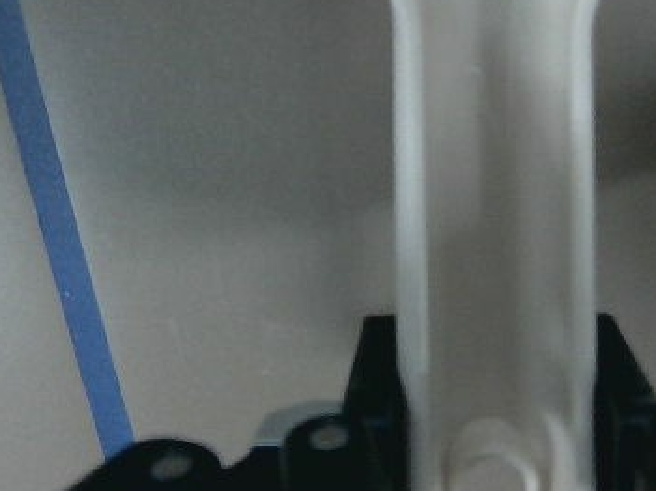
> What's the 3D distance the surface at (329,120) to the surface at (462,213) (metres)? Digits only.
0.076
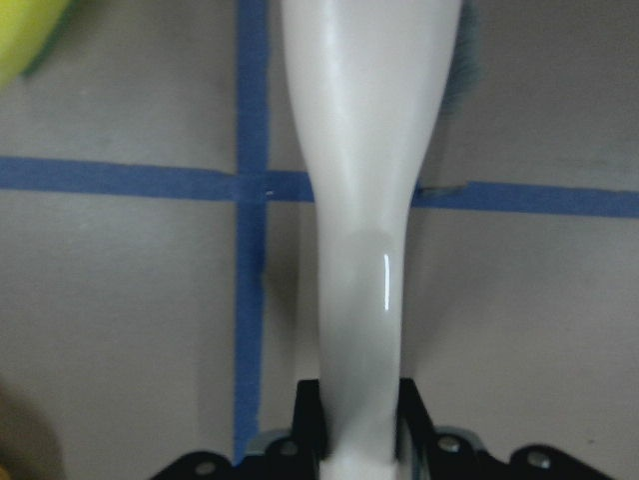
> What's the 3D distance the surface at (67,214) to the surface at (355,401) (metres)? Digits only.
0.103
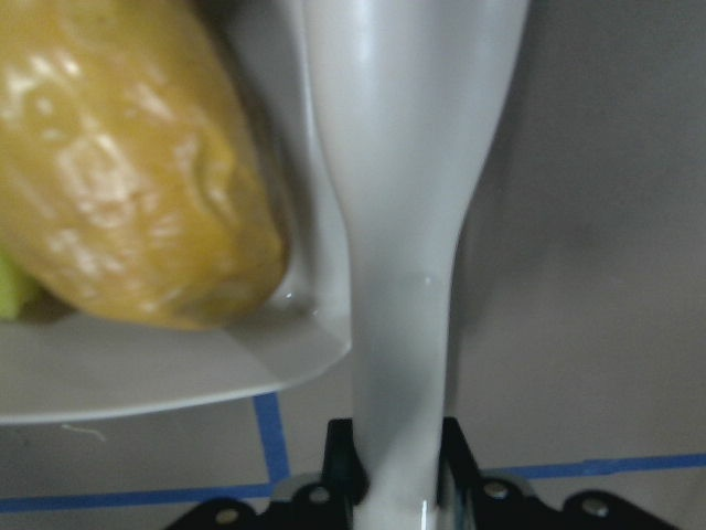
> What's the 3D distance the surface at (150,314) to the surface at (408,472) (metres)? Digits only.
0.076
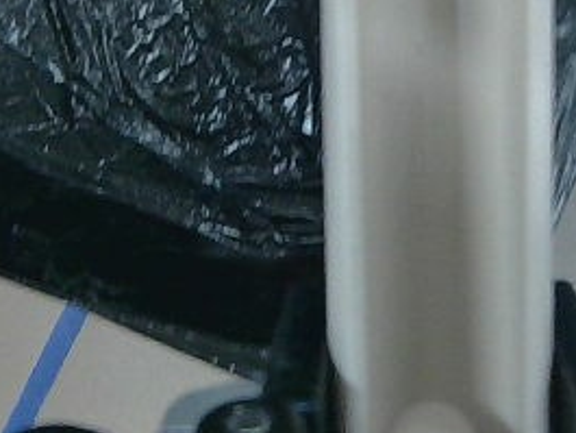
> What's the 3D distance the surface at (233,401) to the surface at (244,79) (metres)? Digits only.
0.278
